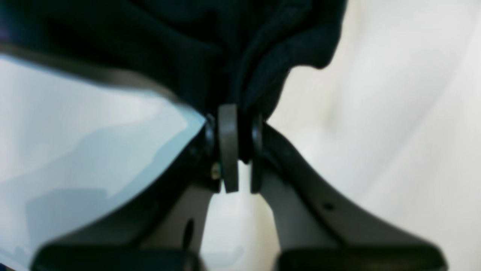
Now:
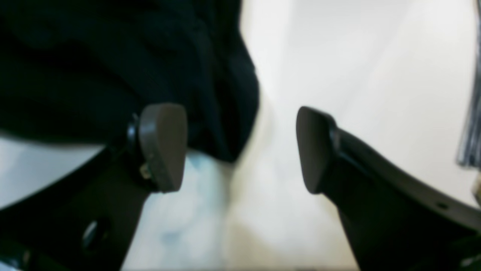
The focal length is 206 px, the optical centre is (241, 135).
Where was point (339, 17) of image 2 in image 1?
[394, 50]
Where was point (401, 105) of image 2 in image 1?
[449, 144]
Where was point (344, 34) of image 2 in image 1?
[397, 67]
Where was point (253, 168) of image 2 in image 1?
hidden
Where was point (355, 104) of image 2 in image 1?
[400, 142]
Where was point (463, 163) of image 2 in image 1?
out of view
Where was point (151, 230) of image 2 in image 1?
hidden
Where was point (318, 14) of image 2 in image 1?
[371, 46]
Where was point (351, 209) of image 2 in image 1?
on the gripper
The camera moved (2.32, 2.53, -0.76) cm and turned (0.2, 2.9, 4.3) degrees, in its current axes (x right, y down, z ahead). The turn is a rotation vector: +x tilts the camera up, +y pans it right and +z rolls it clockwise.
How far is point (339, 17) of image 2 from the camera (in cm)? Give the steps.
Same point in image 1: (394, 50)
Lens distortion: small
With the camera's turn undone = (394, 50) rotated by (-0.2, -2.9, -4.3) degrees = (372, 43)
Shift in x = 372 - 339 = 33 px
Pixels from centre = 372 - 241 = 131 px
Depth = (focal length · move right - pixels from centre · move ahead) / shift = (206 · 2.32 - 131 · (-0.76)) / 33 = (477.92 - (-99.56)) / 33 = 577.48 / 33 = 17.5 cm
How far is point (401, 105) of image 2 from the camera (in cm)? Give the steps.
Same point in image 1: (449, 144)
Lens distortion: small
With the camera's turn undone = (449, 144) rotated by (-0.2, -2.9, -4.3) degrees = (429, 130)
Shift in x = 429 - 401 = 28 px
Pixels from centre = 429 - 241 = 188 px
Depth = (focal length · move right - pixels from centre · move ahead) / shift = (206 · 2.32 - 188 · (-0.76)) / 28 = (477.92 - (-142.88)) / 28 = 620.8 / 28 = 22.2 cm
